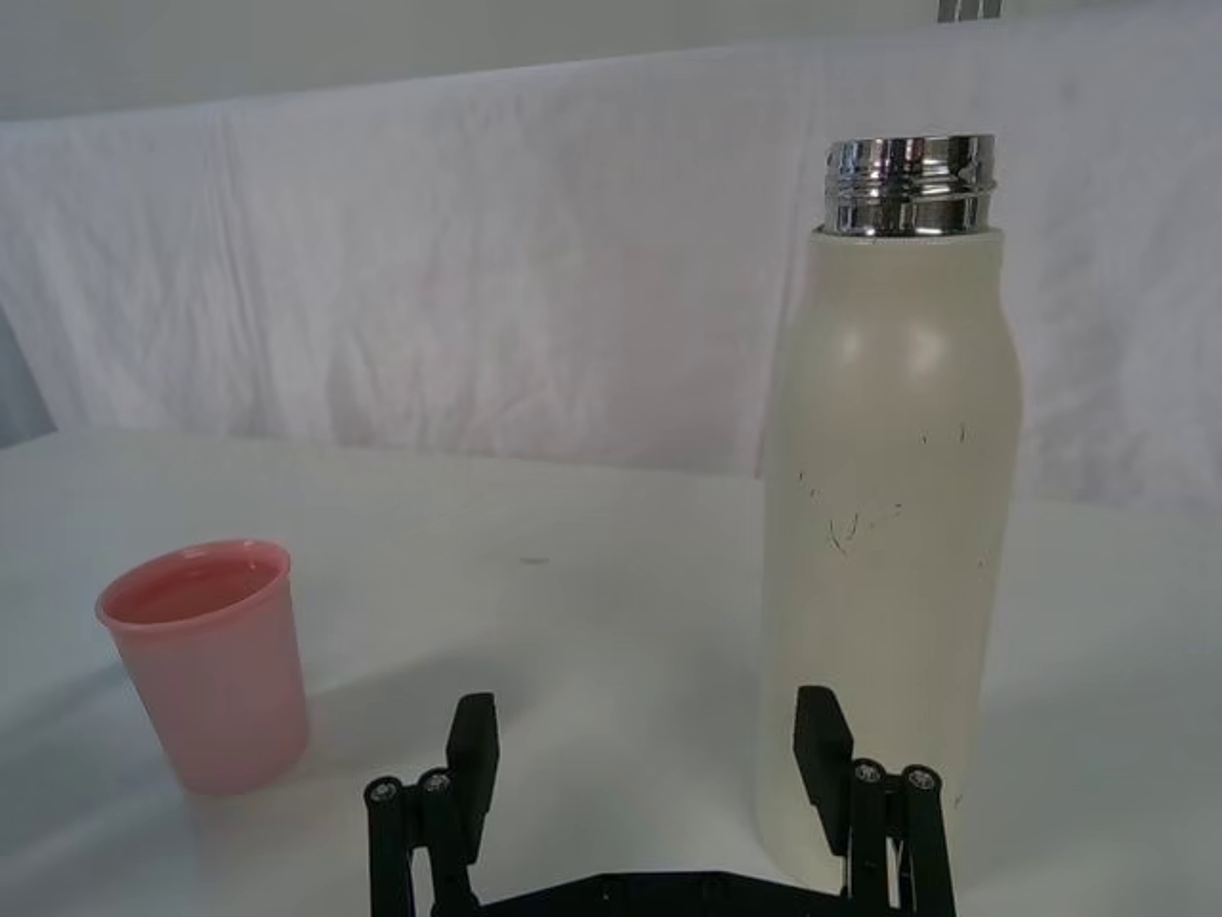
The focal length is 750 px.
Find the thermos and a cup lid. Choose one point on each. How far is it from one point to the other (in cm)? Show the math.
Thermos: pixel (884, 499), depth ≈ 19.7 cm
Cup lid: pixel (913, 188), depth ≈ 18.5 cm
Gap across the image ≈ 7.8 cm
Depth gap = 19.7 - 18.5 = 1.2 cm
Total distance = sqrt(gap across the image^2 + depth gap^2) = sqrt(7.8^2 + 1.2^2) = 7.9 cm
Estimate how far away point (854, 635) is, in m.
0.215
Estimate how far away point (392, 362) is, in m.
0.719
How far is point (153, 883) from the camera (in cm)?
25.5
